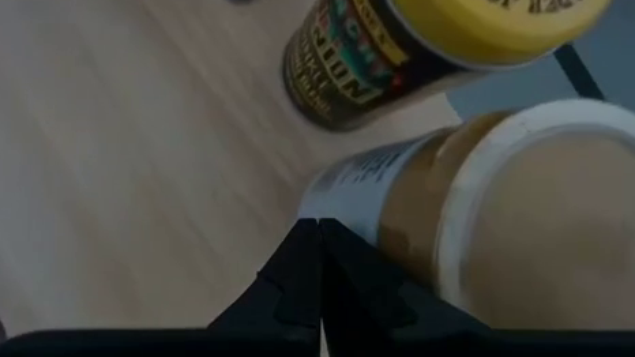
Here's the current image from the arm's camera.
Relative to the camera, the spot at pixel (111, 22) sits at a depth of 163 mm.
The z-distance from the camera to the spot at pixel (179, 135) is 168 mm.
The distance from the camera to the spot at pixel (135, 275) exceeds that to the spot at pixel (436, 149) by 67 mm.
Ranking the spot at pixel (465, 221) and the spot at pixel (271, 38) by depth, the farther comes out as the spot at pixel (271, 38).
